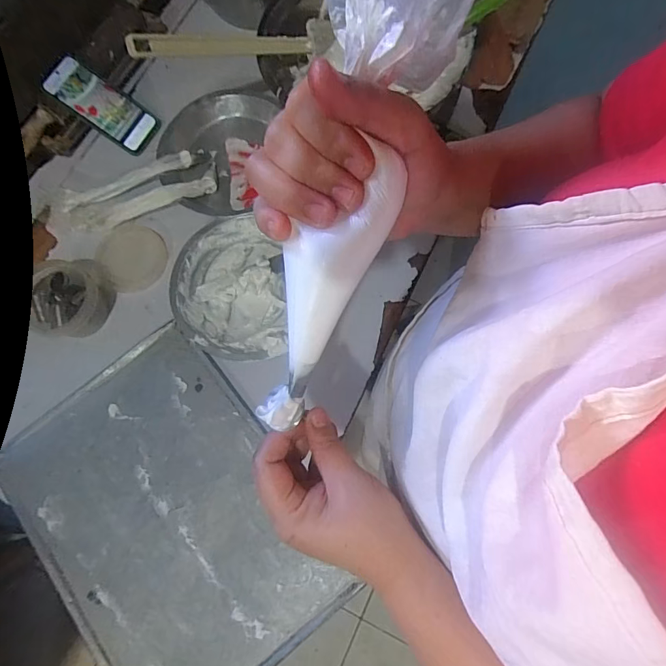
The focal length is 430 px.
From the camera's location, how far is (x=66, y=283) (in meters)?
0.635

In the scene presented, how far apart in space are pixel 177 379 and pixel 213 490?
0.168m

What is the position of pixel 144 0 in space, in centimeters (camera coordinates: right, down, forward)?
(-35.1, -62.1, 79.9)

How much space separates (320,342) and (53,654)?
1.601m

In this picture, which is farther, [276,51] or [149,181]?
[149,181]

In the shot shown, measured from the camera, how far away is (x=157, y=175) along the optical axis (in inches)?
27.37

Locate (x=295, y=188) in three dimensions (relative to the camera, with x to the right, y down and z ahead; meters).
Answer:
(-0.019, -0.075, 0.222)

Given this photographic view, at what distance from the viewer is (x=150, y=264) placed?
69.8cm

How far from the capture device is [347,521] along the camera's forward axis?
0.279 meters

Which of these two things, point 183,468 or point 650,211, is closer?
point 650,211

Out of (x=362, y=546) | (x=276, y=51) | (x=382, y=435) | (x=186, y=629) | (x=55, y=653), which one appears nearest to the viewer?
(x=362, y=546)

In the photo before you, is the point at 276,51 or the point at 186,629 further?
the point at 276,51

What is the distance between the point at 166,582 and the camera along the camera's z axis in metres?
0.568

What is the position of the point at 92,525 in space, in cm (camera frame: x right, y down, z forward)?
(-33.0, 26.4, 58.8)

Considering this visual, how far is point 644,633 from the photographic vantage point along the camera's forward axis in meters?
0.121

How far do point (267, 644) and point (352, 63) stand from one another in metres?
0.623

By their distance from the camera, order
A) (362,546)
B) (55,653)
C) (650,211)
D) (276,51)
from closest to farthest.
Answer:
(650,211) < (362,546) < (276,51) < (55,653)

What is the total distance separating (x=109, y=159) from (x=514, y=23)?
2.416 ft

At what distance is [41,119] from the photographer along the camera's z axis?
69.9 cm

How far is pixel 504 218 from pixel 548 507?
0.147 m

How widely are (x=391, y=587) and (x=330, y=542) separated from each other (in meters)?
0.049

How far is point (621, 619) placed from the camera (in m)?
0.125

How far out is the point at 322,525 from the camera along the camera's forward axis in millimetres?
277
